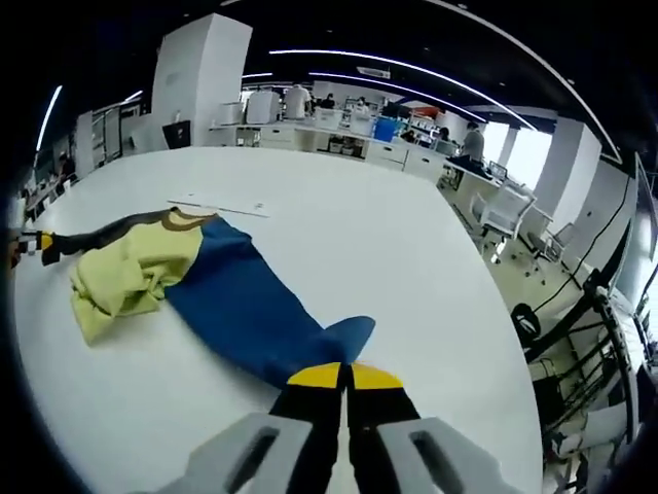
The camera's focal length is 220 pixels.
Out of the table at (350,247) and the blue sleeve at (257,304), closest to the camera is the blue sleeve.
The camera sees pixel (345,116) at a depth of 77.1 inches.
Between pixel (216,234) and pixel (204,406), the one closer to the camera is pixel (204,406).
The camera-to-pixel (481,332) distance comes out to 9.6 inches.
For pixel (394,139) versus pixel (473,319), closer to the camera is pixel (473,319).
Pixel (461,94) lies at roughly 147.9 inches from the camera.
